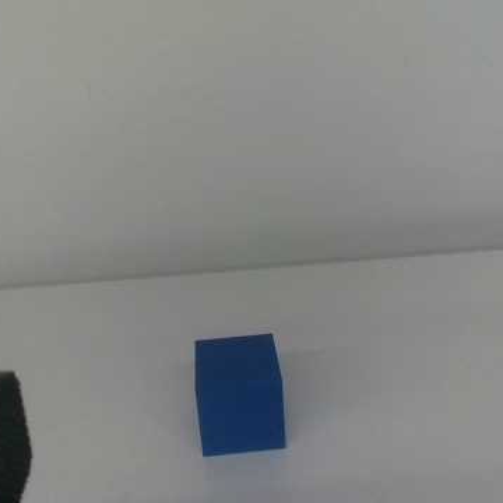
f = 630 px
Tell me how much farther the gripper must advance to line up with the blue cube seen at x=241, y=396. Give it in cm. Answer in a sentence. -> Along where the gripper points, the separation between its tips and the blue cube seen at x=241, y=396 is 20.2 centimetres.
How far left/right must the TCP travel to sit in line with the blue cube seen at x=241, y=396? Give it in cm. Answer in a sentence. -> For the fingers to line up with the blue cube seen at x=241, y=396, the hand should shift 0.7 centimetres left.
